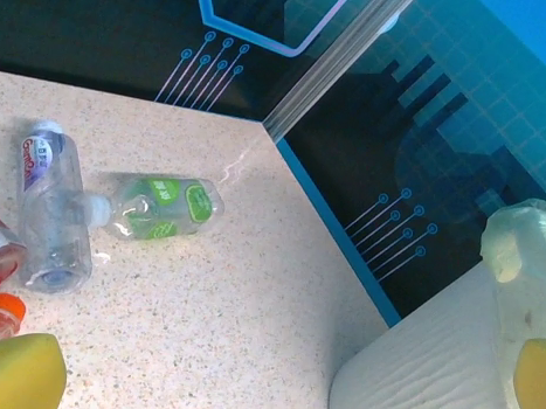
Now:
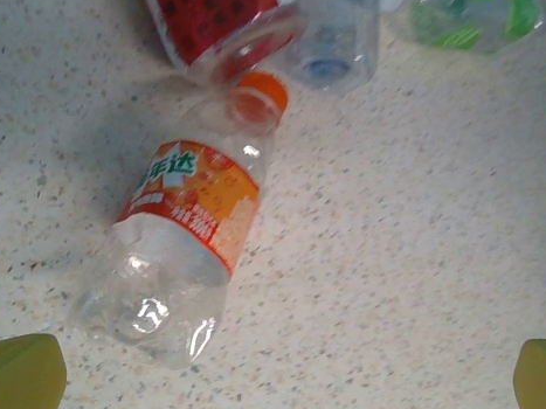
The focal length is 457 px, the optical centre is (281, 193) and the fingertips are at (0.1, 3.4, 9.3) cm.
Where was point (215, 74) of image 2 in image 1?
out of view
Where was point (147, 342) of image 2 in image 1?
out of view
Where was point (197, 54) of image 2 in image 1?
out of view
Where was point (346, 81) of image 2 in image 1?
[76, 281]
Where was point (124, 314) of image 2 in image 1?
out of view
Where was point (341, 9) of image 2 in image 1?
[68, 232]
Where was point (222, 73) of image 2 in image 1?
out of view
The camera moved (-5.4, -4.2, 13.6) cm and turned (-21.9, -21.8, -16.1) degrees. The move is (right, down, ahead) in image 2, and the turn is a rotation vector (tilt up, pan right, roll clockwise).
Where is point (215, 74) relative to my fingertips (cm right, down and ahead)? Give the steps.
Match in image 1: out of view, so can't triangulate
Estimated depth ~ 22.4 cm
Right of the camera = (x - centre x) * depth / focal length = (215 - 281) * 22.4 / 457 = -3.2 cm
Down from the camera = (y - centre y) * depth / focal length = (74 - 193) * 22.4 / 457 = -5.8 cm
From the fingertips = (right, down, depth) - fingertips = (-3.2, -5.8, 22.4) - (0.1, 3.4, 9.3) = (-3.3, -9.2, 13.1) cm
Between the fingers? no
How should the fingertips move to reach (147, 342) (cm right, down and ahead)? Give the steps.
Match in image 1: out of view, so can't triangulate
Estimated depth ~ 17.3 cm
Right of the camera = (x - centre x) * depth / focal length = (147 - 281) * 17.3 / 457 = -5.1 cm
Down from the camera = (y - centre y) * depth / focal length = (342 - 193) * 17.3 / 457 = 5.6 cm
From the fingertips = (right, down, depth) - fingertips = (-5.1, 5.6, 17.3) - (0.1, 3.4, 9.3) = (-5.2, 2.2, 8.0) cm
Between the fingers? no
